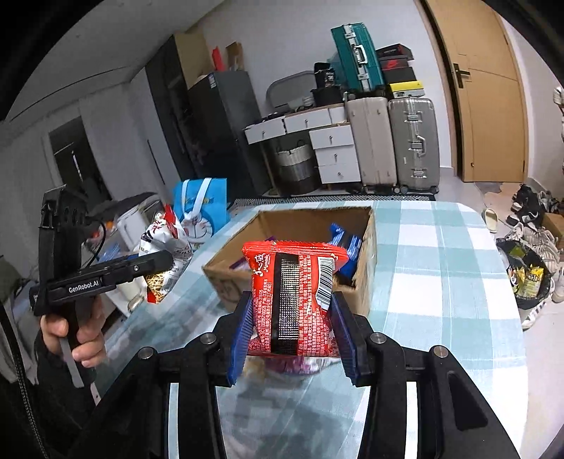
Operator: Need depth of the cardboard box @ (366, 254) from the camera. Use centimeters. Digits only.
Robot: 24.7
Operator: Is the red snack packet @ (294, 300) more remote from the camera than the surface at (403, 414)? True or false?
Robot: true
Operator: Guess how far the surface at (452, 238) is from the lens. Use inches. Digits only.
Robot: 14.1
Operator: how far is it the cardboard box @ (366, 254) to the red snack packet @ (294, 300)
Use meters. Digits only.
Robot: 0.164
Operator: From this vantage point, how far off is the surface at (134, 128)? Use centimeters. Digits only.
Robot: 247.8
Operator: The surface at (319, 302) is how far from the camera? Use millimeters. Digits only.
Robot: 108
